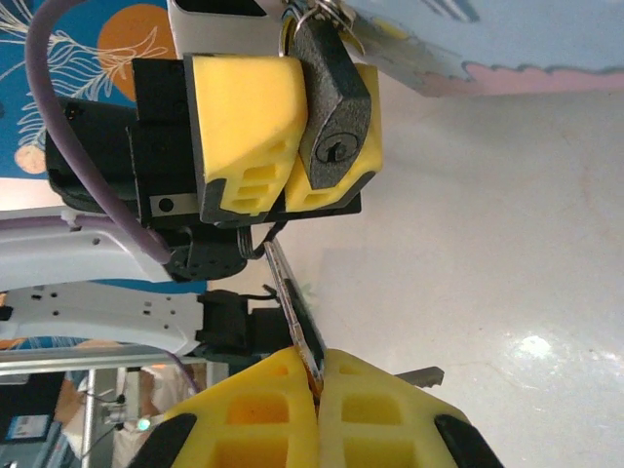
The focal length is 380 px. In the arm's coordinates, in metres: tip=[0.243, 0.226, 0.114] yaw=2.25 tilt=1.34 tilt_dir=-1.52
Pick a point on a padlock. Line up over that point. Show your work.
Padlock: pixel (332, 97)
Spot straight below the gripper: right of the picture
Offset right in the picture ≈ 0.018 m, after correcting for the viewing angle (in raw pixels, the point is left of the landing spot)
Offset up in the picture ≈ 0.062 m
Picture right, in the arm's axes = (cos(yaw), sin(yaw)) = (cos(2.25), sin(2.25)) = (-0.628, 0.778)
Picture up, in the arm's axes = (-sin(yaw), cos(yaw)) = (-0.778, -0.628)
Move = offset right × picture right + offset up × picture up = 0.018 × (-0.628, 0.778) + 0.062 × (-0.778, -0.628) = (-0.060, -0.025) m
Goal = tip + move = (0.243, 0.226) + (-0.060, -0.025) = (0.183, 0.201) m
Distance to move = √((-0.060)² + (-0.025)²) = 0.065 m
Lined up already (within 0.02 m)? 0.065 ≥ 0.02, so no
